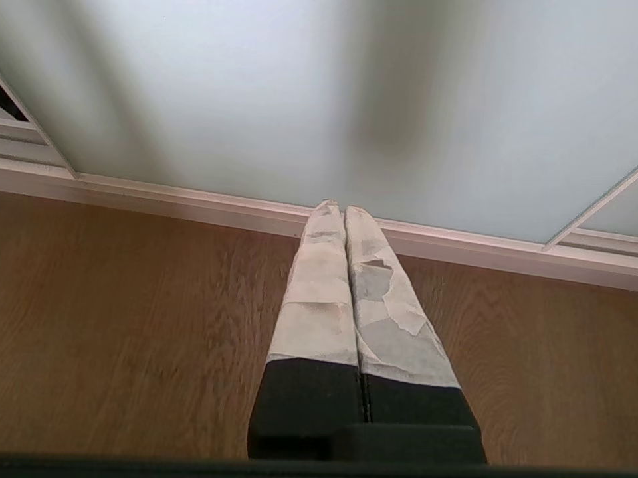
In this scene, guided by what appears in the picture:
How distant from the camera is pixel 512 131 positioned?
0.504m

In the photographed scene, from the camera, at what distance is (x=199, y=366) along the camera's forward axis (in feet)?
2.271

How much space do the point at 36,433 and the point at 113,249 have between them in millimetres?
318

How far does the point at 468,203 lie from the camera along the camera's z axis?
651 mm

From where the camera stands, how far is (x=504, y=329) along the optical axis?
30.43 inches

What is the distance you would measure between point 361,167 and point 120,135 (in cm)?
36.1

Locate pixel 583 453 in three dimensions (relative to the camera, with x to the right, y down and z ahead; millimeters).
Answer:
(421, 343, 686)

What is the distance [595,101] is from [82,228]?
815mm

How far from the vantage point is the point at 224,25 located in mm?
429

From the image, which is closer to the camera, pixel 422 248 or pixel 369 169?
pixel 369 169

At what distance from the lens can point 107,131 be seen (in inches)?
24.41

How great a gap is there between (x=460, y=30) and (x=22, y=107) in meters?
0.586

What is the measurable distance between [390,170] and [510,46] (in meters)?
0.230

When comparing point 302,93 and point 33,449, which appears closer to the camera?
point 302,93

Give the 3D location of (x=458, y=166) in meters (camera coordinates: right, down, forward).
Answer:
(0.187, -0.097, 0.577)

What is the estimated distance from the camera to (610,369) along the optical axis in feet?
2.478

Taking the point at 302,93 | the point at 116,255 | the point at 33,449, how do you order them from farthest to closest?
the point at 116,255 > the point at 33,449 > the point at 302,93

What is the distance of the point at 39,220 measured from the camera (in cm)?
78.0

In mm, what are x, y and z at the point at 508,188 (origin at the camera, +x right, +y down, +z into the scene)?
(264, -70, 605)

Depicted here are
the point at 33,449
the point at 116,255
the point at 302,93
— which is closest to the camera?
the point at 302,93

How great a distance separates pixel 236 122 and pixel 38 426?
0.554 metres

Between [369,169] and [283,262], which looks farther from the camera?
[283,262]

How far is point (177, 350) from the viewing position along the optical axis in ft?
2.295
